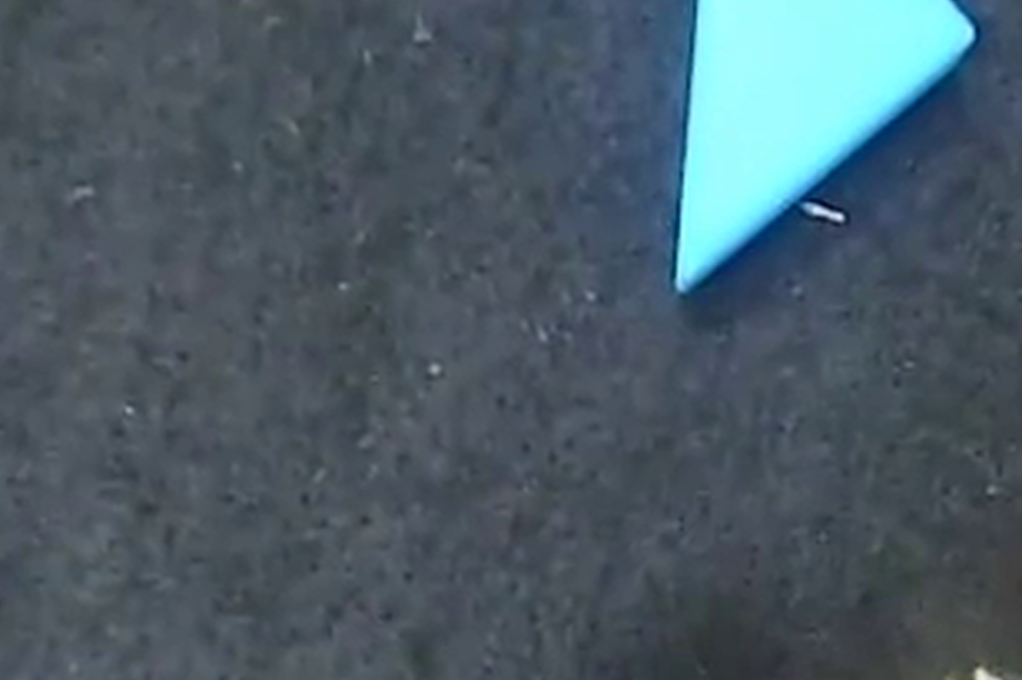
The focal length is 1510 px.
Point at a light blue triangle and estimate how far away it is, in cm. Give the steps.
Location: (807, 28)
Edges: (695, 19), (972, 44)
Size in pixels = sqrt((972 - 695)**2 + (44 - 19)**2) = 278 px
True size ~ 2.5 cm
Depth = focal length * true size / size in pixels = 1510 * 2.5 / 278 = 13.6 cm
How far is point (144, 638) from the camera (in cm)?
14.6
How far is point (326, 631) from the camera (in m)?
0.15
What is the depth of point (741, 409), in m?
0.14
